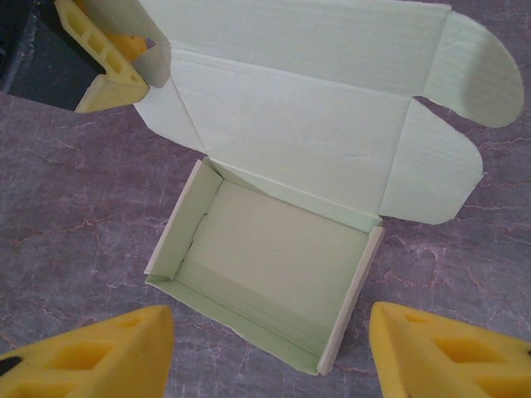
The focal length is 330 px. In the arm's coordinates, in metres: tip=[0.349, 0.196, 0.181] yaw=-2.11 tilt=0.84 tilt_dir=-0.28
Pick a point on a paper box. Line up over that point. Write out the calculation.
Paper box: pixel (281, 249)
Spot straight below the gripper: (330, 315)
Gap right in the picture ≈ -0.035 m
Gap up in the picture ≈ 0.051 m
Picture right, in the arm's axes = (cos(yaw), sin(yaw)) = (cos(-2.11), sin(-2.11)) = (-0.513, -0.858)
Picture up, in the arm's axes = (-sin(yaw), cos(yaw)) = (0.858, -0.513)
Move = gap right · picture right + gap up · picture up = -0.035 · (-0.513, -0.858) + 0.051 · (0.858, -0.513) = (0.062, 0.004) m
Target = tip + move = (0.349, 0.196) + (0.062, 0.004) = (0.411, 0.200) m
Distance to move = √(0.062² + 0.004²) = 0.062 m
Already lined up (within 0.02 m)? 0.062 ≥ 0.02, so no
